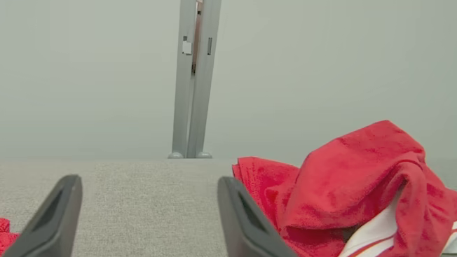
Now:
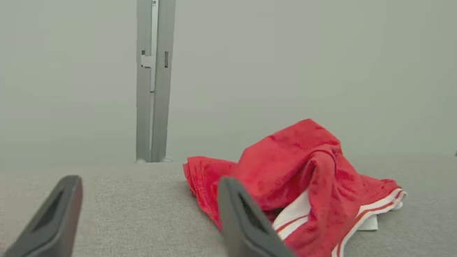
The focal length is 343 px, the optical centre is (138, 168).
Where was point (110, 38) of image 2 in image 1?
[150, 23]
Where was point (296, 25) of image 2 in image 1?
[356, 11]
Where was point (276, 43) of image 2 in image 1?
[332, 31]
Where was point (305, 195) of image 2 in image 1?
[388, 214]
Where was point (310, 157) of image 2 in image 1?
[398, 169]
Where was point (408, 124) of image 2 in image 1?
out of view
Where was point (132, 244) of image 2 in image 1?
[178, 256]
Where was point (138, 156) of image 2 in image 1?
[173, 150]
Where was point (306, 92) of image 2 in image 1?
[362, 86]
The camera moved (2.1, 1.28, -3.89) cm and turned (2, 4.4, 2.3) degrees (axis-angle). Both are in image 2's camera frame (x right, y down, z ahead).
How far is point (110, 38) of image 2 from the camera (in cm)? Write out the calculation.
Same point in image 1: (150, 23)
Lens distortion: small
Corrected for the turn = (150, 23) rotated by (-2, -4.4, -2.3) degrees = (118, 37)
Parallax in x = 118 − 110 = 8 px, too small to triangulate
Depth ≈ 74.5 cm
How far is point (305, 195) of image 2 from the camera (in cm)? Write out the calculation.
Same point in image 1: (388, 214)
Lens distortion: too large to triangulate
Depth ≈ 30.8 cm
